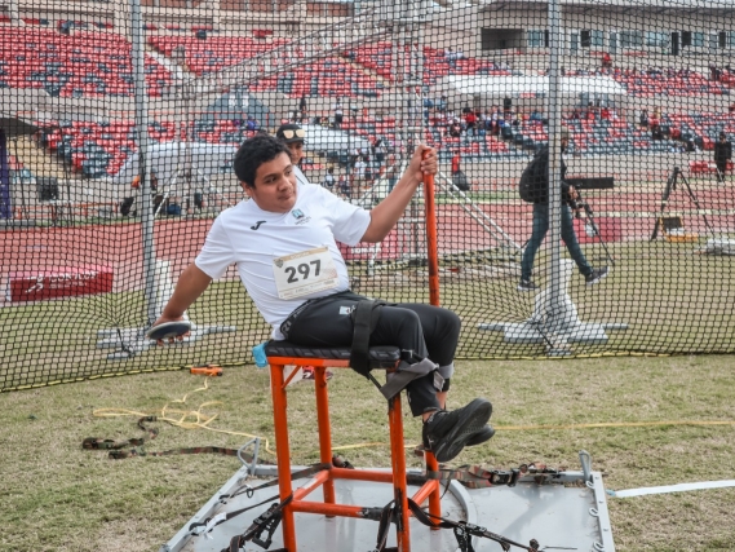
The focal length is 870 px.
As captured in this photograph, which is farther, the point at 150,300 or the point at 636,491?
the point at 150,300

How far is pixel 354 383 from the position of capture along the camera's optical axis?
6.35 meters

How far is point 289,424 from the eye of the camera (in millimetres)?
5492

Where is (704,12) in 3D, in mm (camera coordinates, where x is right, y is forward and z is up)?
(3667, 9481, 2867)

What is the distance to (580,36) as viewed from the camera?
10706mm

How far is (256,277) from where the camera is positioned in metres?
3.62

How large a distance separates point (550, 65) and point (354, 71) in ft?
37.3

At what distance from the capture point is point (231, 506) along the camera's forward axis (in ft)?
13.8

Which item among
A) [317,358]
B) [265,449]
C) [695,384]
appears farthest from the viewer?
[695,384]

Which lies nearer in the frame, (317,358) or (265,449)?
(317,358)

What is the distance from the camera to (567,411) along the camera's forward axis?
5.49 metres

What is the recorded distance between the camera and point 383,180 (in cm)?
1104

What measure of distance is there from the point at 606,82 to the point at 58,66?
29.7 feet

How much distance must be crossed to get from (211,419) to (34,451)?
1.08 m

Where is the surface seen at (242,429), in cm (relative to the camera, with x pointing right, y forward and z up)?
(-78, 541, -96)

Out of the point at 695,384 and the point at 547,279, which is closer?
the point at 695,384

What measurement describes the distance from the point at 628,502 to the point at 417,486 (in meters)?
1.00

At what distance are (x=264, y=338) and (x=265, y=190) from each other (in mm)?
4504

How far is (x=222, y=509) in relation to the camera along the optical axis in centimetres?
416

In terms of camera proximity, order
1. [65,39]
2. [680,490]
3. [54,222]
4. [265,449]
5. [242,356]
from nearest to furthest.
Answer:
[680,490]
[265,449]
[242,356]
[54,222]
[65,39]

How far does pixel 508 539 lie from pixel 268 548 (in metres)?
1.01

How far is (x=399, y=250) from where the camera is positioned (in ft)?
41.7

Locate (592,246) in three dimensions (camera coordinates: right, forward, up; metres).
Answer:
(3.29, 12.74, 0.43)
